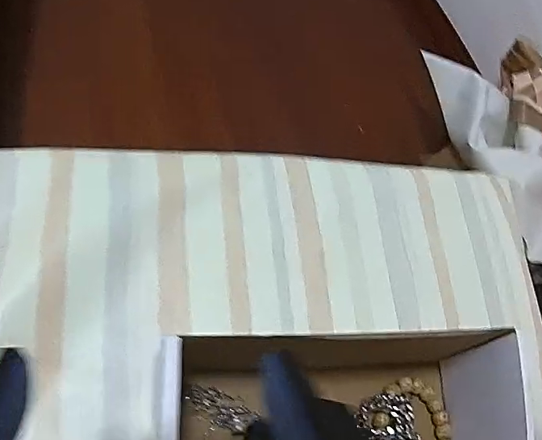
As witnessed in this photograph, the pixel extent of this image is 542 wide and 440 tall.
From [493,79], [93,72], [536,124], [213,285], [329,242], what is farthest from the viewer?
[493,79]

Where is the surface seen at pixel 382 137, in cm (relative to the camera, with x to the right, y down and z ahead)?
(23.4, -16.6, 99.1)

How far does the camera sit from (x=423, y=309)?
0.30 metres

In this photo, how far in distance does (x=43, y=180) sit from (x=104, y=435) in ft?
0.49

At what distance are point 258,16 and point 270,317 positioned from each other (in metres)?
0.94

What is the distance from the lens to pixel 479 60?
3.517ft

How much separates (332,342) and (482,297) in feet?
0.55

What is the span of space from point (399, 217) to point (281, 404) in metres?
0.24

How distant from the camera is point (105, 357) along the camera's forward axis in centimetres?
23.2

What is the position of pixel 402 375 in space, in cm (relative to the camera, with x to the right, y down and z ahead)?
(8.0, 8.8, 27.3)

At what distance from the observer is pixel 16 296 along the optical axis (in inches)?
8.90

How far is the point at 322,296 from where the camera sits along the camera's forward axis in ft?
0.93

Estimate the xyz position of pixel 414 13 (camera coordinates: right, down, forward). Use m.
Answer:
(0.429, -0.563, 1.264)

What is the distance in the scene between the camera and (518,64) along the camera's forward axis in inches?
32.47

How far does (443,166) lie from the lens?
828 mm

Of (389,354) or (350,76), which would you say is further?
(350,76)

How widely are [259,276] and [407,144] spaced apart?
80.7cm

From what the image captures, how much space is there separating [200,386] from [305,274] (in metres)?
0.09

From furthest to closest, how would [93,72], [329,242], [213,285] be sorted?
[93,72]
[329,242]
[213,285]

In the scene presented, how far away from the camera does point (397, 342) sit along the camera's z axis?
21.6cm

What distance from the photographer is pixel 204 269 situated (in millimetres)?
270

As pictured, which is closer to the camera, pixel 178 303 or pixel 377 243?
pixel 178 303

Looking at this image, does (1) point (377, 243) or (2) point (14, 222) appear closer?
(2) point (14, 222)
